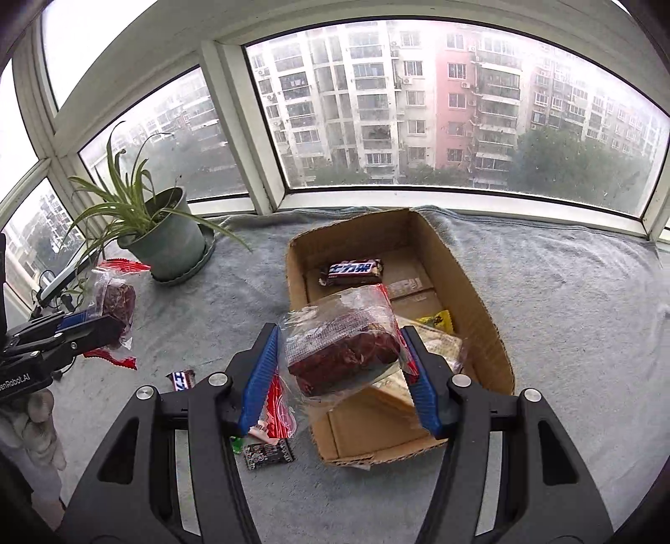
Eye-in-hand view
Query: Does the surface at 272,334 or the surface at 307,216 sit farther from the camera?
Result: Probably the surface at 307,216.
Query: Tell me the distance from the viewpoint to the surface at 317,259. Report lengths in centimeters.
Result: 33.7 centimetres, roughly.
Query: Which is nearest the camera out of the surface at 289,224 and the surface at 181,228?
Result: The surface at 181,228 is in front.
Query: Please give distance of the surface at 272,334 from the surface at 367,114. Report lengths in centimeters.
Result: approx 34.6 centimetres
Query: I need to know which is nearer the camera, the surface at 367,114 or the surface at 362,436.
Result: The surface at 362,436 is in front.
Query: Checking: how far is the surface at 307,216 from the surface at 181,228 (centimeters)?
Result: Looks like 21.0 centimetres.
